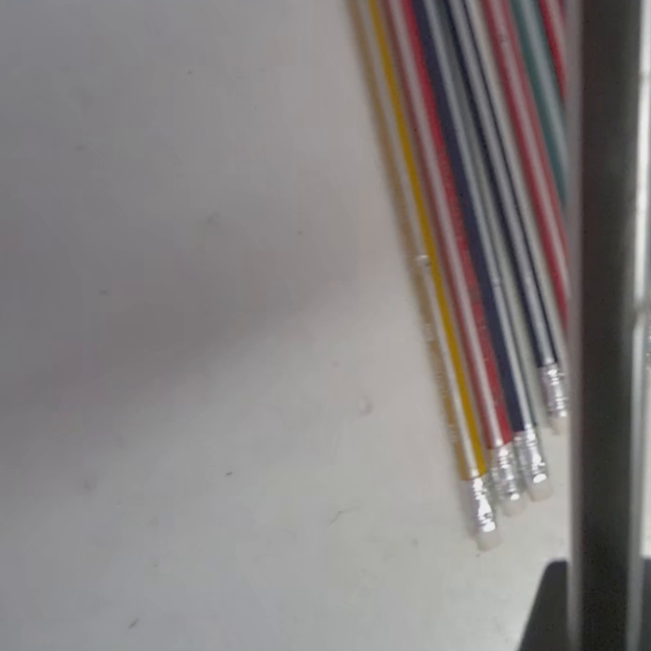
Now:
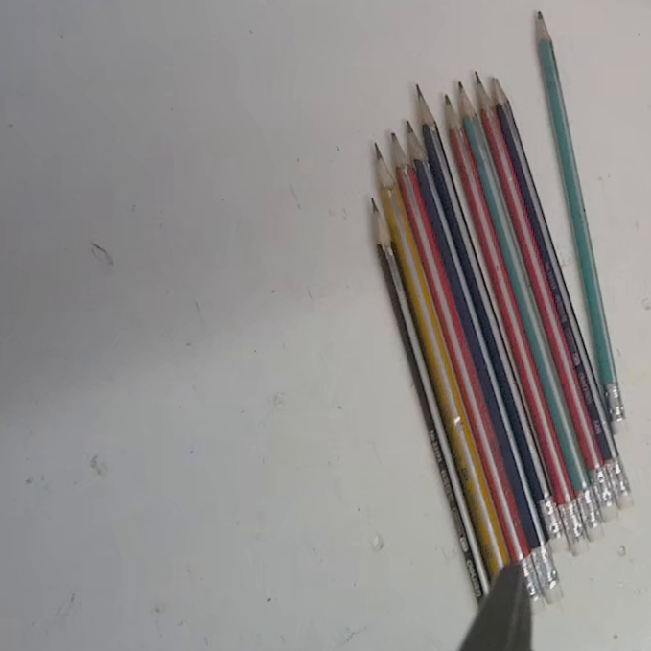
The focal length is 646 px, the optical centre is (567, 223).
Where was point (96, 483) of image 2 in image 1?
out of view
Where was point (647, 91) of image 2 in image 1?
out of view
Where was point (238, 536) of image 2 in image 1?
[174, 399]
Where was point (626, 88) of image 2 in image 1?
out of view
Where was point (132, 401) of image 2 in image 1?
[8, 230]
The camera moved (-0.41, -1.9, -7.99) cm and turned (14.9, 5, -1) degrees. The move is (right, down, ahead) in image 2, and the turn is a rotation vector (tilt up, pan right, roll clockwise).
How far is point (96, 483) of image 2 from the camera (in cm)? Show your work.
Match in image 1: out of view, so can't triangulate
Depth by eye ≈ 21.6 cm
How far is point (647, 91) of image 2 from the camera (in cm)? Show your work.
Match in image 1: out of view, so can't triangulate
Depth by eye ≈ 32.9 cm
